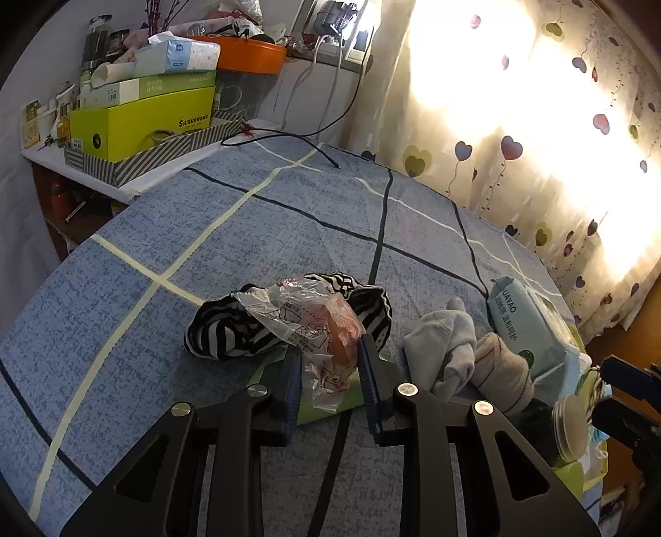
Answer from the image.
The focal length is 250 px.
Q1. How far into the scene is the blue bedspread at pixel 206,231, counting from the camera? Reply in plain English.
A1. Depth: 8.5in.

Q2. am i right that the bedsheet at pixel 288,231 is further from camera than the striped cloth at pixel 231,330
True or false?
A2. True

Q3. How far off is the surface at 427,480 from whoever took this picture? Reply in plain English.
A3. Close to 1.6in.

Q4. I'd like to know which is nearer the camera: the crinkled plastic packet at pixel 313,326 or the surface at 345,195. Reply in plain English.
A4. The closer one is the crinkled plastic packet at pixel 313,326.

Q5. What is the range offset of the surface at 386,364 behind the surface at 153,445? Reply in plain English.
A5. That's about 1.9in.

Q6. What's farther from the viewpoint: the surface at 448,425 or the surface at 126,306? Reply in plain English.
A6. The surface at 126,306 is the farther one.

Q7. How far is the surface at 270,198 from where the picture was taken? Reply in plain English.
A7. 11.2in from the camera.

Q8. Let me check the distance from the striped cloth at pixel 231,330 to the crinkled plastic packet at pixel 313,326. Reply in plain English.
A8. Just about 1.9in.

